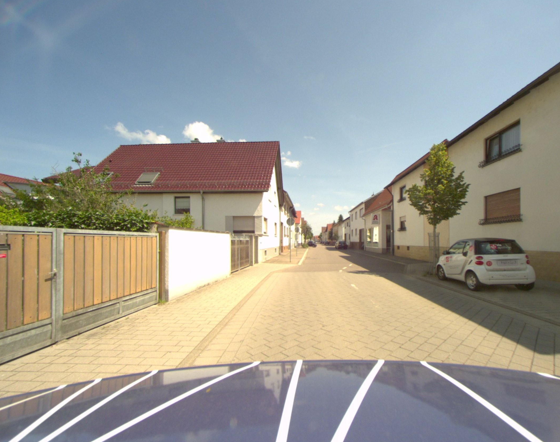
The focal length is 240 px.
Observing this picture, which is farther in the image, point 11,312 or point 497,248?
point 497,248

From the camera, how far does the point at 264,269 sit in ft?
43.2

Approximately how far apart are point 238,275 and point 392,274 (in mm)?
7158

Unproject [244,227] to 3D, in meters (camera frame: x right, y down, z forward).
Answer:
(-2.33, 0.46, 17.02)

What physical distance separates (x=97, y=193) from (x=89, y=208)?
119 cm

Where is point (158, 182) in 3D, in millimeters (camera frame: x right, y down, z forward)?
(-8404, -2641, 18164)

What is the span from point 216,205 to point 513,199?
16.0 m

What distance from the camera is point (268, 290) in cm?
791

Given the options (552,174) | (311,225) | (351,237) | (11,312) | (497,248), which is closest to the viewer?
(11,312)

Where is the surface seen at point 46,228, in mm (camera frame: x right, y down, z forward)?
(-5183, 188, 5910)

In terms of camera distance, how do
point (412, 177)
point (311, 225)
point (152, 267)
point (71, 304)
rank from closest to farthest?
point (71, 304), point (152, 267), point (412, 177), point (311, 225)

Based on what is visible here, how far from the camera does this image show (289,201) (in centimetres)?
3148

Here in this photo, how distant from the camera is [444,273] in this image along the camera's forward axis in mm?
8187

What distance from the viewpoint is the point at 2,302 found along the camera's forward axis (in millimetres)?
3127

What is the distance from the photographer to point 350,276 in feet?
32.4

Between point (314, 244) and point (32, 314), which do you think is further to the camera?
point (314, 244)

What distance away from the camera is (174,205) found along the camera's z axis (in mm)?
17662

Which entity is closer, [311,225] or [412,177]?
[412,177]

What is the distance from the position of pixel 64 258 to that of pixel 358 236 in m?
40.4

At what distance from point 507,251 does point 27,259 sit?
10.1 meters

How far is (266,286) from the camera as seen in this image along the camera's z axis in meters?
8.76

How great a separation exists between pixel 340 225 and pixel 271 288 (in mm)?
72346

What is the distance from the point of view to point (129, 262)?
5080mm
